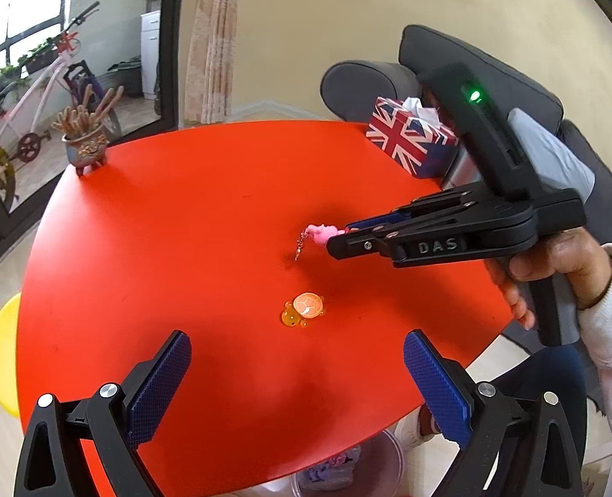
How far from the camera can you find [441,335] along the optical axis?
236mm

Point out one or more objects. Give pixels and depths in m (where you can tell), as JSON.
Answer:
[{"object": "tissue box", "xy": [413, 143], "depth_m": 0.423}, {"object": "round red table", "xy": [209, 212], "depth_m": 0.292}, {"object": "dark grey sofa", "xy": [488, 79]}, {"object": "small footed plant pot", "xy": [85, 145], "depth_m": 0.266}, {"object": "orange turtle charm", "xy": [306, 308], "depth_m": 0.223}, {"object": "clear bin", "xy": [350, 481]}]

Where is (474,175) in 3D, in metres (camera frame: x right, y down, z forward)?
(0.295, -0.131, 0.381)

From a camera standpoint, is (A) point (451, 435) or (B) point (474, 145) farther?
(B) point (474, 145)

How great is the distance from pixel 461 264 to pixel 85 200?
0.528 m

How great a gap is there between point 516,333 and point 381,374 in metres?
1.015

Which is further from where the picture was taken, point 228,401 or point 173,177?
point 173,177

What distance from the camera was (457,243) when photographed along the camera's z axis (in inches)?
4.35

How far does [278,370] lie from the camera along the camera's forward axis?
0.625 ft

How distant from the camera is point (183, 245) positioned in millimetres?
252

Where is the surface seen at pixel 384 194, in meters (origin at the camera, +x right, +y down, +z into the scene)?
(0.120, -0.082, 0.383)

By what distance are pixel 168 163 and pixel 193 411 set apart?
33.9 cm

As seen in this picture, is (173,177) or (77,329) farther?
(173,177)

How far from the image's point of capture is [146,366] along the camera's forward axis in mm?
77

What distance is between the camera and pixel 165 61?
3.198 feet

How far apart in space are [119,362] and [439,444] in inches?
31.66

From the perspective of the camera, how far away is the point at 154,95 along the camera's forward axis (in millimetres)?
1648

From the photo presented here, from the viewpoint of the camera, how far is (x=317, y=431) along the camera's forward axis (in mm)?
162
